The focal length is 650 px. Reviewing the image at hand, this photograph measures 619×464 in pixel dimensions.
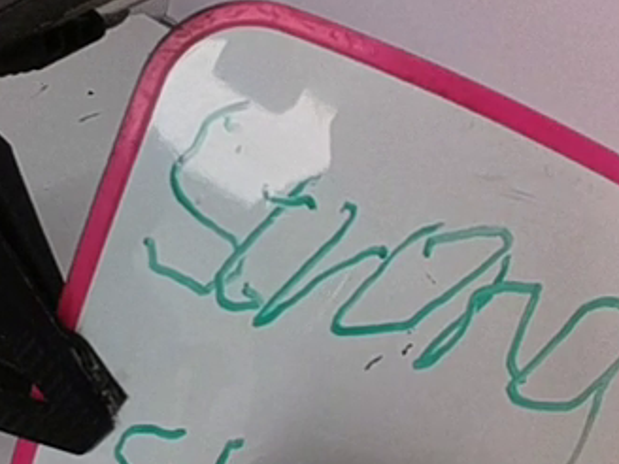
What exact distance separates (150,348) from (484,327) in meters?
0.077

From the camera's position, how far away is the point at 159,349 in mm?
148

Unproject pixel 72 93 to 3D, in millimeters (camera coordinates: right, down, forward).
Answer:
(-216, -131, 565)

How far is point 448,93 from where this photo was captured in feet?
0.449

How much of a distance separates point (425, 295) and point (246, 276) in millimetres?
40

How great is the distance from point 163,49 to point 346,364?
82 mm

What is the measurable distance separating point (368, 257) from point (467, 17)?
48.0cm

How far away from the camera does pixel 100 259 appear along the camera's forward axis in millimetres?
147

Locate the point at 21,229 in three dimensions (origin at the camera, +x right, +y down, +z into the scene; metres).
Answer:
(-0.070, -0.001, 0.147)

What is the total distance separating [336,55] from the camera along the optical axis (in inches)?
5.43

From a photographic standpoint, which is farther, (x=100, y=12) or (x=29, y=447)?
(x=29, y=447)

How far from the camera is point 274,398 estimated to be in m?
0.147

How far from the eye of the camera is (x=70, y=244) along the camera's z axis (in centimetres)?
42.5

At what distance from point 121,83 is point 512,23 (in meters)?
0.366

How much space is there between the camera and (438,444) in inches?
5.71

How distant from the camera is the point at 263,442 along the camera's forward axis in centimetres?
14.9

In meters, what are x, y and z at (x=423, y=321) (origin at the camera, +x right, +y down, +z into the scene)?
(0.026, 0.020, 0.143)

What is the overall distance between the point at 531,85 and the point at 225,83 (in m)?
0.466

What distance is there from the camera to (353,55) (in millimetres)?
137
